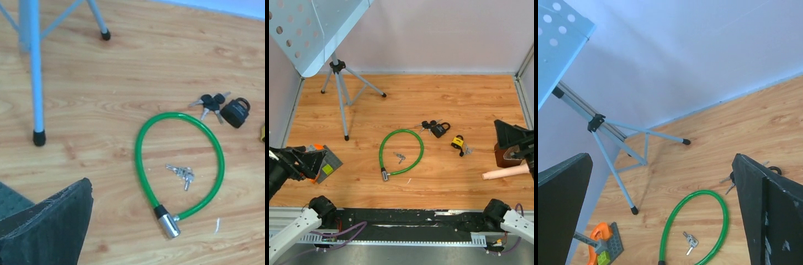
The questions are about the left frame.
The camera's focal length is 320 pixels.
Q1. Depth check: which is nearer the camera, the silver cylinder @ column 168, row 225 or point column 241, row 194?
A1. The silver cylinder @ column 168, row 225

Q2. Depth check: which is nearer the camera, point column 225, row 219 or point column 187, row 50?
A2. Point column 225, row 219

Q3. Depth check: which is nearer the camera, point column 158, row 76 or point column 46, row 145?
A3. Point column 46, row 145

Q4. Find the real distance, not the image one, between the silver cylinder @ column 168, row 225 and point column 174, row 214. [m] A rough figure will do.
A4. 0.04 m

